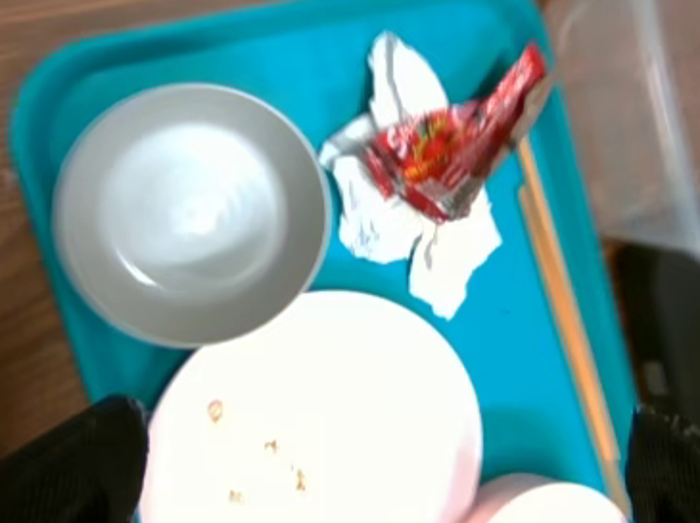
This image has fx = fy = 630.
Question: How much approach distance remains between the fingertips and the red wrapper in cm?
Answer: 24.4 centimetres

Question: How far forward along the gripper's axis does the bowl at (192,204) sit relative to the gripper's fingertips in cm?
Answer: 20.7 centimetres

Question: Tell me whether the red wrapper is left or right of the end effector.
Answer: Right

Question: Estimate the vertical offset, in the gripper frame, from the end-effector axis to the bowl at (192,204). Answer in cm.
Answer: 6.2 centimetres down

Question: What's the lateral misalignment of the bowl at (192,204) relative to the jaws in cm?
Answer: 9.7 centimetres left

